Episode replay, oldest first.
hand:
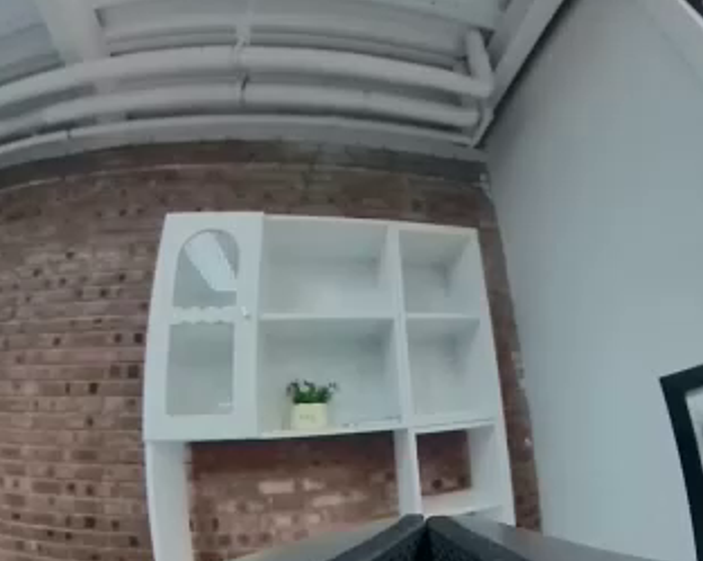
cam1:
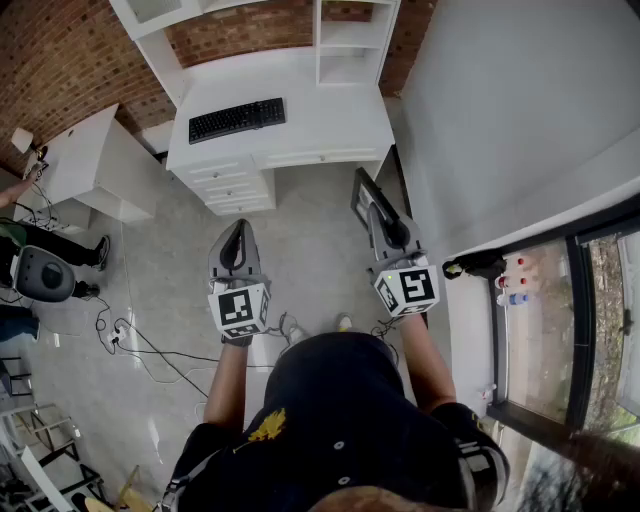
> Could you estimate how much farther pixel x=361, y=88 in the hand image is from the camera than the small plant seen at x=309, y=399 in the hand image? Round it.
0.4 m
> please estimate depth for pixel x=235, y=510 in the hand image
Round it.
1.0 m
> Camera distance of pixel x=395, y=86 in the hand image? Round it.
1.5 m
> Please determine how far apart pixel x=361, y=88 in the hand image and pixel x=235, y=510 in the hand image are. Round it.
1.7 m
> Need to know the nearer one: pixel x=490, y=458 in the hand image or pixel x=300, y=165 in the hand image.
pixel x=490, y=458 in the hand image
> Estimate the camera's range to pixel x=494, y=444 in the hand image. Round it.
0.9 m
